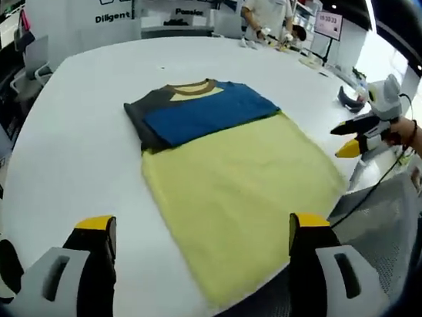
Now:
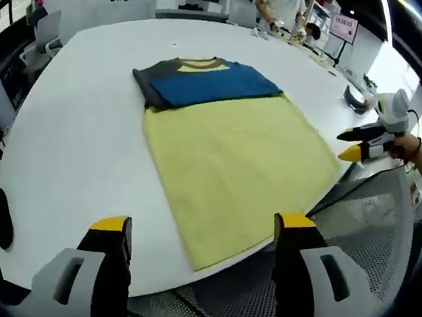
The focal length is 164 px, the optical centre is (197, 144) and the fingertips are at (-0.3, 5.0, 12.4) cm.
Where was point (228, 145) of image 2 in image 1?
[232, 181]
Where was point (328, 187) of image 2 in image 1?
[335, 199]
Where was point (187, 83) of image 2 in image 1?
[182, 115]
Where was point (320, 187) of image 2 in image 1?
[327, 202]
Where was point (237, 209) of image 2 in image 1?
[248, 243]
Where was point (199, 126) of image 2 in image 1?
[201, 164]
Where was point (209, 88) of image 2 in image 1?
[205, 117]
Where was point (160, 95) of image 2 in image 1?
[155, 133]
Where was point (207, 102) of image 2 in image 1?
[205, 134]
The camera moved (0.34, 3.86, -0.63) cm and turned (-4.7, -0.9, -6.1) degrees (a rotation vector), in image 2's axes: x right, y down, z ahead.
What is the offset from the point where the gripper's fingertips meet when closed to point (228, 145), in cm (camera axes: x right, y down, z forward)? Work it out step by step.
In image 1: (232, 181)
Lens distortion: small
Corrected for the turn = (232, 181) rotated by (4.7, 0.9, 6.1) degrees = (231, 171)
Parallax in y = 171 − 145 = 26 px
Pixels from centre = 171 − 144 = 27 px
Depth = (focal length × move down − pixels from centre × move ahead) / parallax = (164 × 3.86 − 27 × (-0.63)) / 26 = (633.04 − (-17.01)) / 26 = 650.05 / 26 = 25.0 cm
Right of the camera = (x − centre x) × depth / focal length = (228 − 197) × 25.0 / 164 = 4.7 cm
Down from the camera = (y − centre y) × depth / focal length = (145 − 144) × 25.0 / 164 = 0.2 cm
Offset = (right, down, depth) − fingertips = (4.7, 0.2, 25.0) − (-0.3, 5.0, 12.4) = (5.0, -4.8, 12.6) cm
Between the fingers? no
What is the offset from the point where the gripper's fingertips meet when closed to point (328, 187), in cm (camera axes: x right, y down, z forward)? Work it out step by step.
In image 1: (335, 199)
Lens distortion: too large to triangulate
Estimated depth ≈ 22.6 cm
Right of the camera ≈ 24.5 cm
Down from the camera ≈ 8.0 cm
Offset = (right, down, depth) − fingertips = (24.5, 8.0, 22.6) − (-0.3, 5.0, 12.4) = (24.8, 3.0, 10.2) cm
Between the fingers? no
